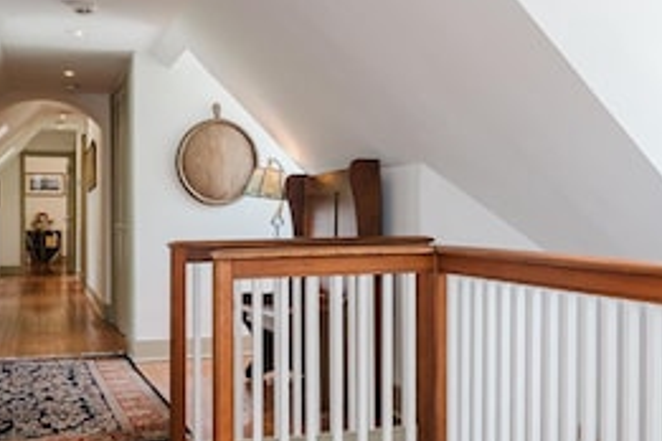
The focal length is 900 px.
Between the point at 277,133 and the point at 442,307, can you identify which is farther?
the point at 277,133

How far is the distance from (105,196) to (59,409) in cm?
441

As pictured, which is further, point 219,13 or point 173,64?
point 173,64

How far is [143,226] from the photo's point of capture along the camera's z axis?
265 inches

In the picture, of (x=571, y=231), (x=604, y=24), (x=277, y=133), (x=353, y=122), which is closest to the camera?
(x=604, y=24)

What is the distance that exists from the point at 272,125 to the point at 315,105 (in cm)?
109

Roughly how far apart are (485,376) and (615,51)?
114 cm

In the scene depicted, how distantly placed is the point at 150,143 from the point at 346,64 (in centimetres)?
291

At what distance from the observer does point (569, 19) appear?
9.18ft

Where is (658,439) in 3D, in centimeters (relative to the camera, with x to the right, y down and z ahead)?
(76, 51, 205)

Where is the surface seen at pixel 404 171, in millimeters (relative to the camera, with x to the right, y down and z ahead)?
(391, -258, 4694)

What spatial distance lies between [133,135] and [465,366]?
14.0ft

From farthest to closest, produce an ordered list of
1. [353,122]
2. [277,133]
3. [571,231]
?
[277,133] → [353,122] → [571,231]

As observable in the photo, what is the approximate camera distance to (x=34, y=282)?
43.9ft

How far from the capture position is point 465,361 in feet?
10.00

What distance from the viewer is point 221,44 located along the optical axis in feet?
17.6

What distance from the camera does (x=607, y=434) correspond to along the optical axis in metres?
2.35

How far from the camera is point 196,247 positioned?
3.90 m

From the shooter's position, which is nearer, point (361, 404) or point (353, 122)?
point (361, 404)

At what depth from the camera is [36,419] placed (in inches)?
182

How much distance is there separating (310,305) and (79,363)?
12.1 ft

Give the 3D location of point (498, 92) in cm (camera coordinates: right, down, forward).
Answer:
(62, -47, 328)

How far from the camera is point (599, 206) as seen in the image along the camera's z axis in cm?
343
